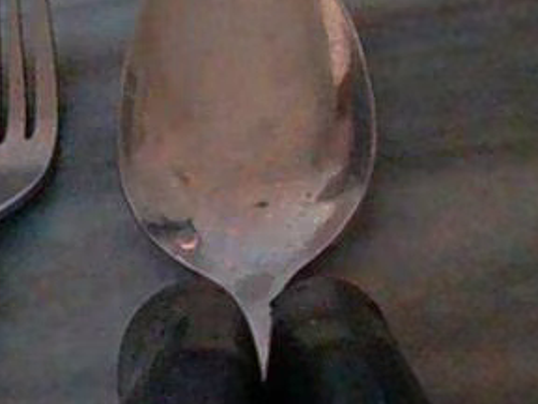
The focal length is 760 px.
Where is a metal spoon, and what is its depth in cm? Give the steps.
Pixel: (245, 126)
Endpoints: (127, 57), (363, 195)
Size in pixels = √((363 - 127)² + (195 - 57)²) = 273 px
True size ≈ 4.6 cm
Distance = focal length × true size / size in pixels = 760 × 4.6 / 273 = 12.8 cm
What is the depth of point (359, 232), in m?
0.123
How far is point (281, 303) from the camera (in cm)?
9.2
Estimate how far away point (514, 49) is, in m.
0.133
